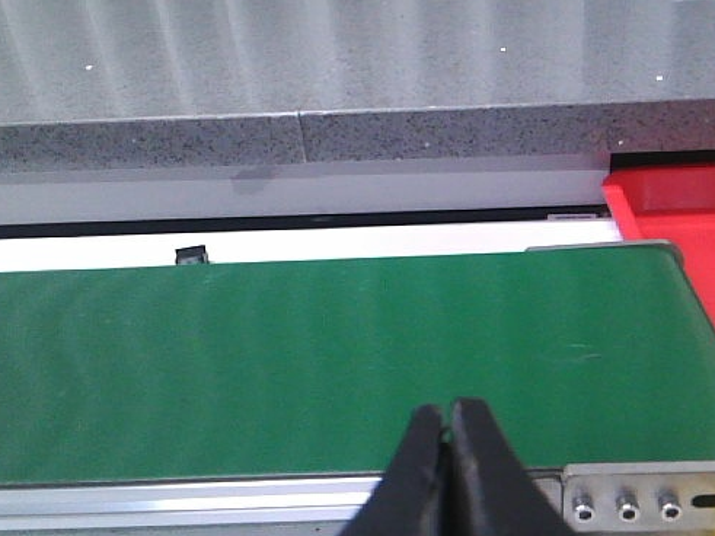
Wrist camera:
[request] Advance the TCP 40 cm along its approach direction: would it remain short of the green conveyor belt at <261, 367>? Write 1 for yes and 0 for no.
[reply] 0
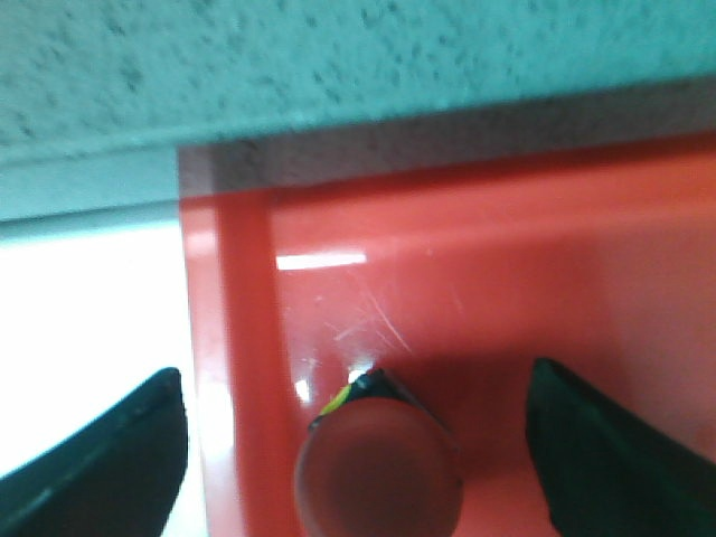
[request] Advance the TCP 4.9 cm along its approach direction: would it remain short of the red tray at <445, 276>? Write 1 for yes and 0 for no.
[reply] 1
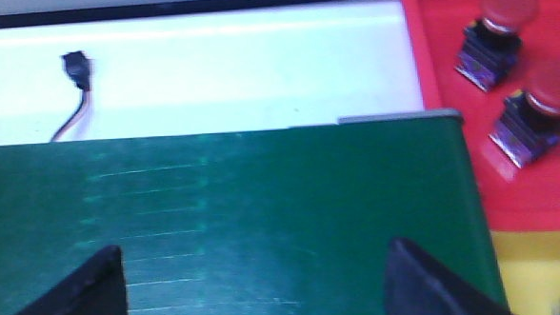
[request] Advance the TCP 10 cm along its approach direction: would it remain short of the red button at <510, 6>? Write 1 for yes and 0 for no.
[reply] 1
